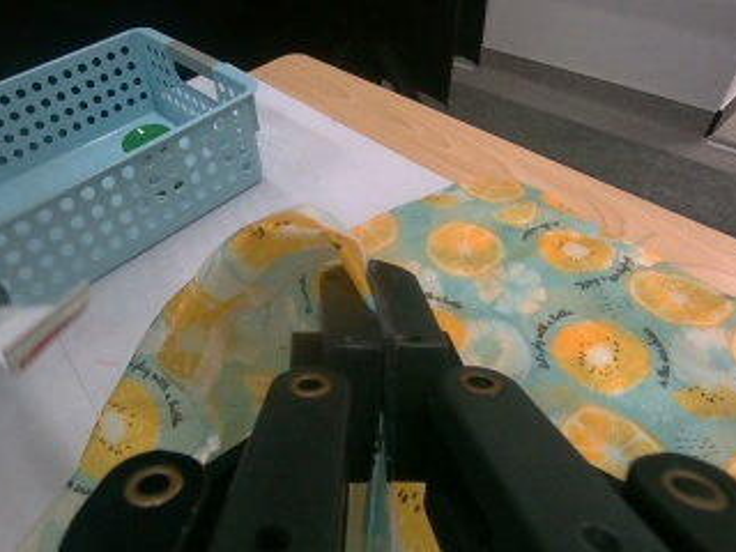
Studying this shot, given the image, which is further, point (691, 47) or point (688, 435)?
point (691, 47)

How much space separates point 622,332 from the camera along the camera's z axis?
294mm

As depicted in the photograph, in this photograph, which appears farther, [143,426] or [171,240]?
[171,240]

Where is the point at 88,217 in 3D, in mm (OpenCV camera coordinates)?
(-187, -39, 317)

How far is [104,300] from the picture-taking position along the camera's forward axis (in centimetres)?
33.8

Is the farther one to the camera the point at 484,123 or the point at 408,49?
the point at 484,123

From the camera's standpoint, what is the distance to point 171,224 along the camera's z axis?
0.371 m

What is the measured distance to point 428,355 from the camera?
0.079m

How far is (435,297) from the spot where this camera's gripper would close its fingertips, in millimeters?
212

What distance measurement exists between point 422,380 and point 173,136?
1.006 feet

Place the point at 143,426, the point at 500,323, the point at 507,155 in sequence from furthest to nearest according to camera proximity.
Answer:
the point at 507,155, the point at 500,323, the point at 143,426

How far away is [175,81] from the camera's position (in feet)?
1.512

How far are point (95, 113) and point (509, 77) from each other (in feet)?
5.141

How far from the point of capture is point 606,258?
329 mm

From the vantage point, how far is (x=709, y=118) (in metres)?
1.422

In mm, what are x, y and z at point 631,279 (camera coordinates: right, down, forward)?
(157, 2, 315)

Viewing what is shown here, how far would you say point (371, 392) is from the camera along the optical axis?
8.1cm

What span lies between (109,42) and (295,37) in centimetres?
89.8

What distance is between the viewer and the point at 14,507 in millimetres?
245

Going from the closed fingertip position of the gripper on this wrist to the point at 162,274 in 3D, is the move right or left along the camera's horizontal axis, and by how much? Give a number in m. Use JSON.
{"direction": "left", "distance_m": 0.148}

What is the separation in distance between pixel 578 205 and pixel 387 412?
36.8 centimetres

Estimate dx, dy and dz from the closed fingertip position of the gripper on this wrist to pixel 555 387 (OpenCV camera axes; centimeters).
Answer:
(10.1, 5.3, 16.1)

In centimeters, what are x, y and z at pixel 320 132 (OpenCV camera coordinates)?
(-4.5, -13.4, 46.5)

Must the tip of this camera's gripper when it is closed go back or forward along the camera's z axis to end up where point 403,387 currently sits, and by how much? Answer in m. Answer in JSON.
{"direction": "back", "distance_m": 0.033}

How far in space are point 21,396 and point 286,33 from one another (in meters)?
1.168

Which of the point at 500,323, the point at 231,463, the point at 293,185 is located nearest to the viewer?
the point at 231,463

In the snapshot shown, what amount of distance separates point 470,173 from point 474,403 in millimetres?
394
